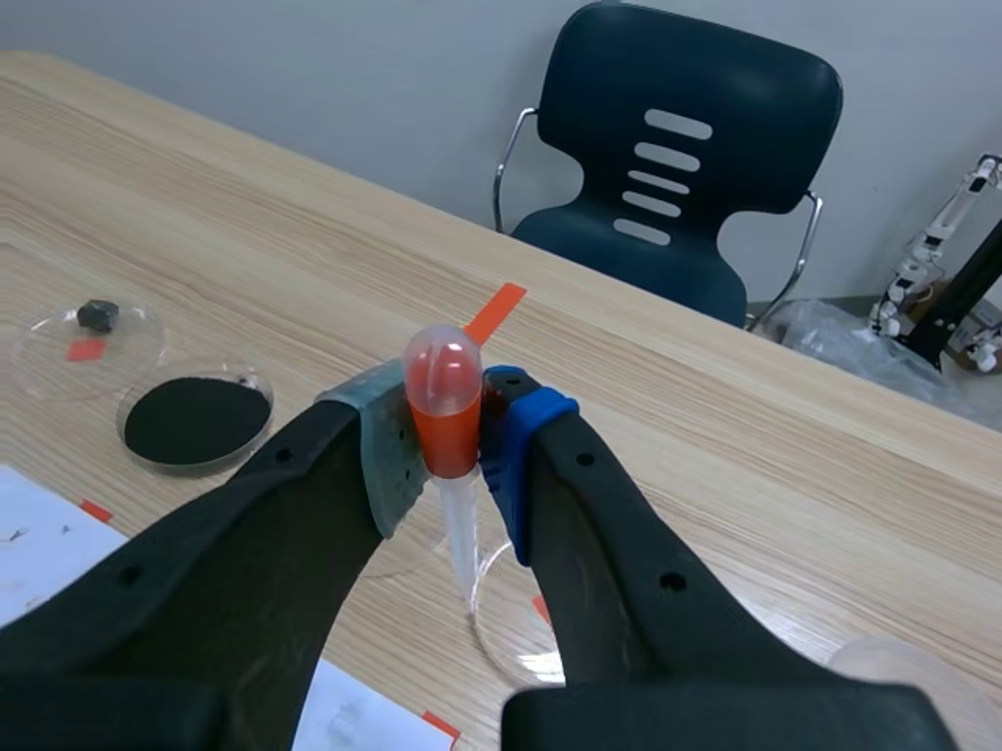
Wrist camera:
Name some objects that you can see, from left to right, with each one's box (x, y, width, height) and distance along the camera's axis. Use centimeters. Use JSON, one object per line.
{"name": "white paper sheet", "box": [0, 465, 452, 286], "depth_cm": 31.5}
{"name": "clear petri dish", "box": [11, 300, 153, 101], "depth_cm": 39.9}
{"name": "red tape strip", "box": [66, 338, 42, 25], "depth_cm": 40.7}
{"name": "dark rock", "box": [77, 300, 42, 35], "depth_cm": 41.0}
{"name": "clear petri dish", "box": [116, 357, 158, 120], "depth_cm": 37.8}
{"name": "black powder", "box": [124, 377, 147, 89], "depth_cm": 37.5}
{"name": "red tape strip", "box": [463, 283, 63, 64], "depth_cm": 51.1}
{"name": "clear petri dish", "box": [473, 543, 92, 142], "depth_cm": 32.0}
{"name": "dark blue chair", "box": [493, 3, 349, 324], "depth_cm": 99.0}
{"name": "clear plastic bag", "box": [767, 300, 235, 130], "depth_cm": 160.0}

